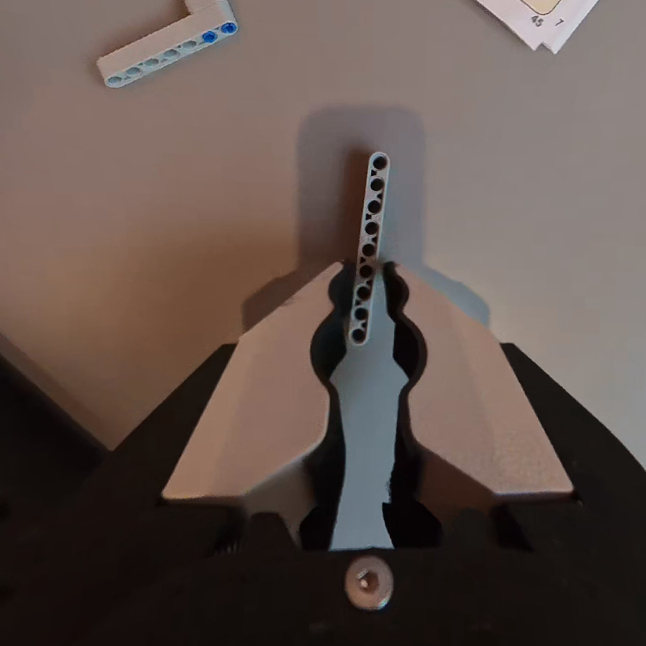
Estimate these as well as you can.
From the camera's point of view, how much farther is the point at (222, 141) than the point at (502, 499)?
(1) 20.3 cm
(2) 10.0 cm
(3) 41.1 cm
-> 2
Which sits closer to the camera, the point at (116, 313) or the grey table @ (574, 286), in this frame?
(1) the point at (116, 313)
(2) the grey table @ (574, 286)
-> 2
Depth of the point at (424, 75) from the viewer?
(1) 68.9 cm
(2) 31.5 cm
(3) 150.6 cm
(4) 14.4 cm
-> 4
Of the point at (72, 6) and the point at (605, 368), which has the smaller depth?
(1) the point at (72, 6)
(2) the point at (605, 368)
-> 2
